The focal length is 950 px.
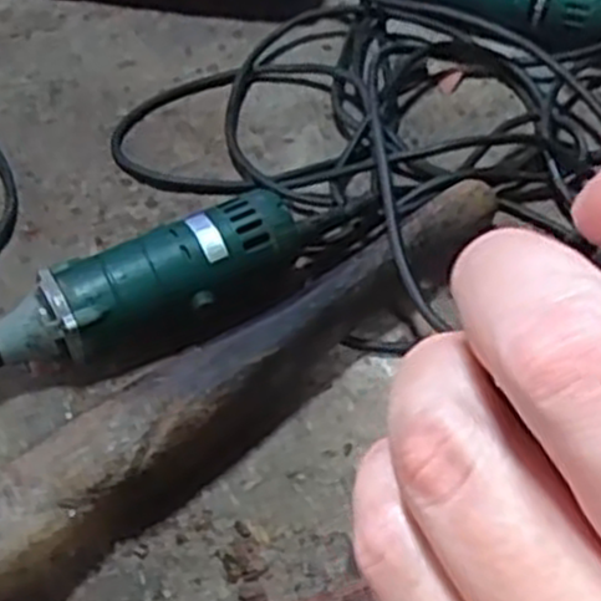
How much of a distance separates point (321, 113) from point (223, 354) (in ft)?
0.782

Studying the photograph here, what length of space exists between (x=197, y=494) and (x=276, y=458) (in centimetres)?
5.0

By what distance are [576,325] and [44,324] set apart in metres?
0.427

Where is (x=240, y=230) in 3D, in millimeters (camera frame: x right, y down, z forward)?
(-35, -40, 551)

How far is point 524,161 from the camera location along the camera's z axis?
0.654 meters

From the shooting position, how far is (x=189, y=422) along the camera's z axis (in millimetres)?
478

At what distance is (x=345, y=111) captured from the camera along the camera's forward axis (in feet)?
2.204

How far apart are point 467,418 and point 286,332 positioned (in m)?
0.393

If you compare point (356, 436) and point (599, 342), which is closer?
point (599, 342)

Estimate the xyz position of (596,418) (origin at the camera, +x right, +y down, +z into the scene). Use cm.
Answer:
(3.3, 1.4, 11.3)

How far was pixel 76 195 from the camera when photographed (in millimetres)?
618

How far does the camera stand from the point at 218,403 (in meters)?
0.488

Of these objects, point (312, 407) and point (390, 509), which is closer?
point (390, 509)

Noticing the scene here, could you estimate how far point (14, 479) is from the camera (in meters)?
0.448

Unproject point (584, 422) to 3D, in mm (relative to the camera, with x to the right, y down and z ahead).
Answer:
(32, 14, 114)

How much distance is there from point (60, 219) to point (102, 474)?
0.703 feet

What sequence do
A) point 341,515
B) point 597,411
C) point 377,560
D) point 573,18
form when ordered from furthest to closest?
1. point 573,18
2. point 341,515
3. point 377,560
4. point 597,411

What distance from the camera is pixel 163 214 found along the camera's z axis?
0.611 meters

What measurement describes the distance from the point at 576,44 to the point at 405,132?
12.8 cm

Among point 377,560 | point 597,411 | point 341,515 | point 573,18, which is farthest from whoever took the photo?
point 573,18

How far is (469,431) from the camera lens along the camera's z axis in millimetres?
129

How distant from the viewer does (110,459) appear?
0.460 metres
